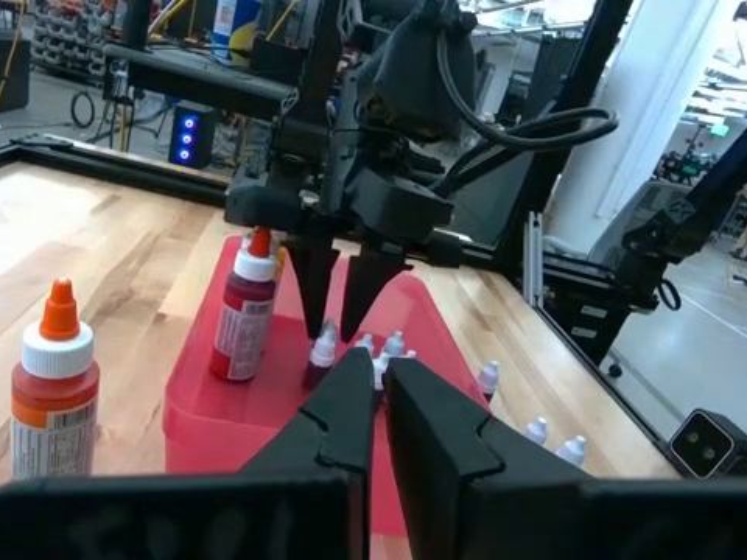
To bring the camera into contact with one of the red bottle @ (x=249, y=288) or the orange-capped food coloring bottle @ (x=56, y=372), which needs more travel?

The red bottle

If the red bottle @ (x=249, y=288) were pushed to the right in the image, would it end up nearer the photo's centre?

Yes

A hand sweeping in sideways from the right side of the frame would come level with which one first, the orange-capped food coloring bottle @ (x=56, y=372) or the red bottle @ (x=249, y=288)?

The red bottle

